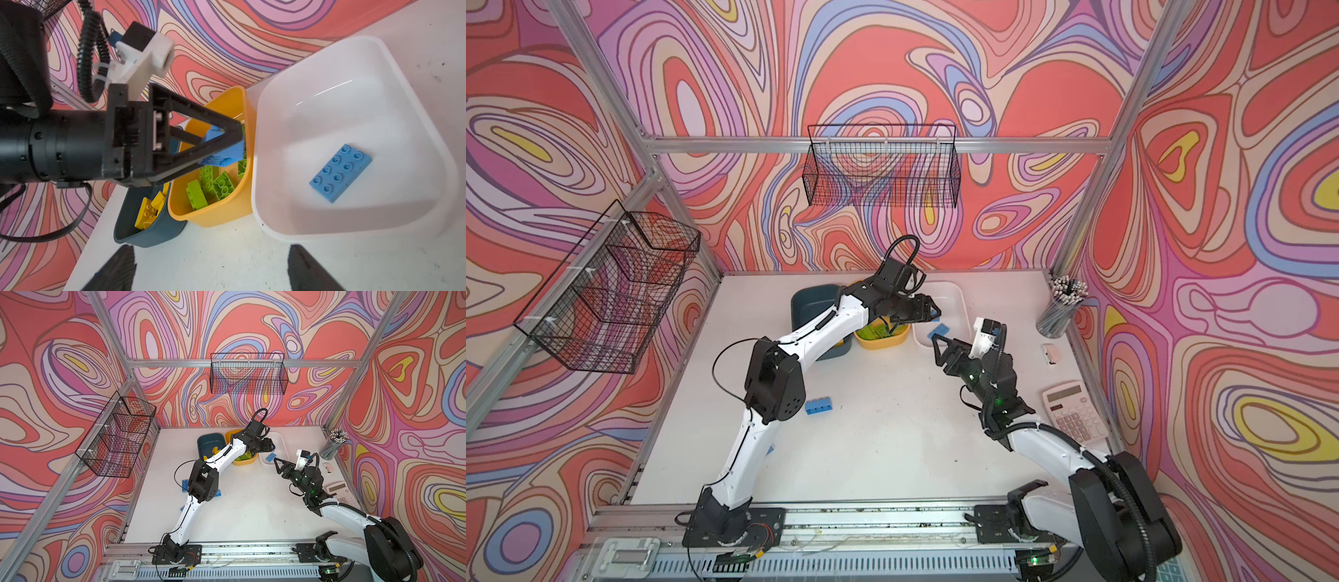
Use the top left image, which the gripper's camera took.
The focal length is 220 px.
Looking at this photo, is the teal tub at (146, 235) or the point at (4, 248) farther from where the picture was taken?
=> The point at (4, 248) is farther.
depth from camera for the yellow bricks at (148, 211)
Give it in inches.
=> Roughly 18.1 in from the viewpoint.
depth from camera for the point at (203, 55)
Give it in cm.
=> About 52.9 cm.
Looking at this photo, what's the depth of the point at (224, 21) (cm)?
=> Approximately 46.1 cm.
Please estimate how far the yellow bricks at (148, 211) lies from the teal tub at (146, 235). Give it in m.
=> I'd say 0.115 m.
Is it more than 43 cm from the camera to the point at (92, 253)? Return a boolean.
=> true
